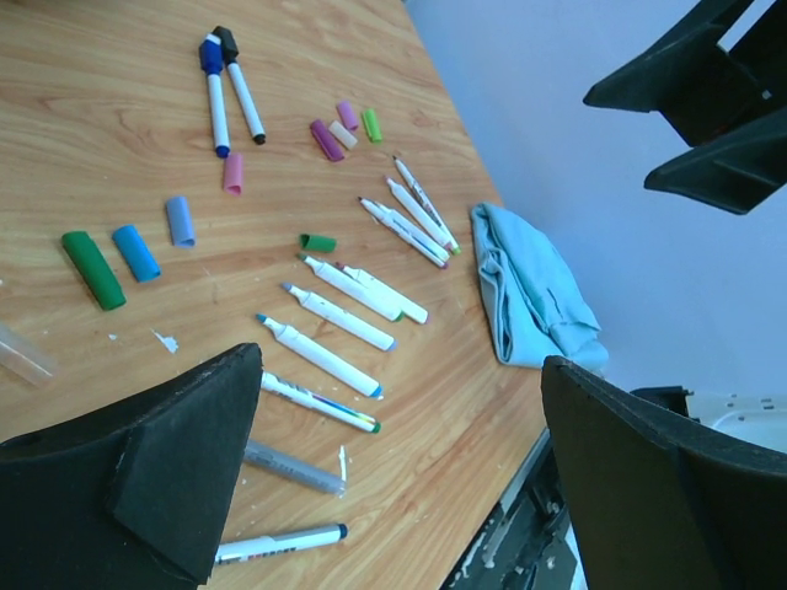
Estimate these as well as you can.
**Question:** Distance, please: fingertips to the green cap at (83,251). [millimetres] Reply in plain English.
**Answer:** The straight-line distance between the gripper tips and the green cap at (83,251) is 184mm.

**Question:** What is the distance between the camera and the white marker at (332,275)? [millimetres] Reply in plain English.
**Answer:** In this image, the depth of the white marker at (332,275) is roughly 374mm.

**Question:** What direction, left or right, puts the gripper in line with the white marker at (332,275)? Reply in plain English.
**Answer:** Compared with the jaws, the white marker at (332,275) is off to the left.

